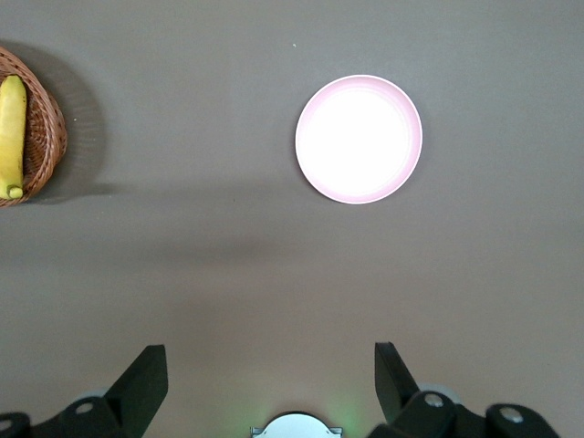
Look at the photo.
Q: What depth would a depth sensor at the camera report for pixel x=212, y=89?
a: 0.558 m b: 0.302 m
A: a: 0.558 m
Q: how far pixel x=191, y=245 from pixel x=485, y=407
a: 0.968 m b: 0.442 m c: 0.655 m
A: c: 0.655 m
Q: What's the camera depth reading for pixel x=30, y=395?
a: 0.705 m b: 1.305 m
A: a: 0.705 m
